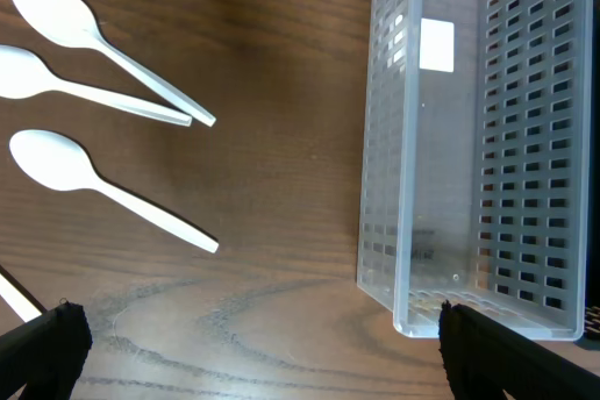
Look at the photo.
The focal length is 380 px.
The lateral move that lines the hand up with the thin white handle @ [149, 212] is 8.3 cm to the left.
Counting only the direction the gripper points, the thin white handle @ [149, 212] is ahead of the jaw tips by 17.6 cm.
